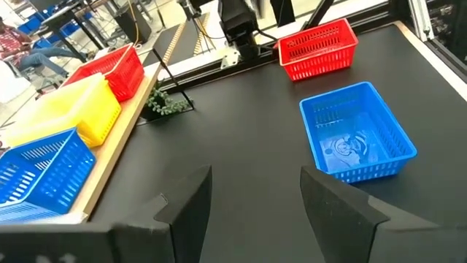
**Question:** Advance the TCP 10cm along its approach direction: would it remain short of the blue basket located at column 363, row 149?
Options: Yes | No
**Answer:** Yes

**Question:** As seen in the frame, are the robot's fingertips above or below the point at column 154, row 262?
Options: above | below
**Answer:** above

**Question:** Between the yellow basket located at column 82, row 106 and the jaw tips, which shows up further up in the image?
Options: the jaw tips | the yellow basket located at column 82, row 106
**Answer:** the yellow basket located at column 82, row 106

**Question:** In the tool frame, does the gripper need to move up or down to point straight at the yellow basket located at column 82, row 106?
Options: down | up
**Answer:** down

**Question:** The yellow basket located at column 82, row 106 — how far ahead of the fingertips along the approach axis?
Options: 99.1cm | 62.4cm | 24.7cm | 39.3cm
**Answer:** 24.7cm

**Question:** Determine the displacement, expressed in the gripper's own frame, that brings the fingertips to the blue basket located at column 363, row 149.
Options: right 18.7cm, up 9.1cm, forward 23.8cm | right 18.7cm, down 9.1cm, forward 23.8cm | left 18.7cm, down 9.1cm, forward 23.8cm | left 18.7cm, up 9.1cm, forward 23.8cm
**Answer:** right 18.7cm, down 9.1cm, forward 23.8cm

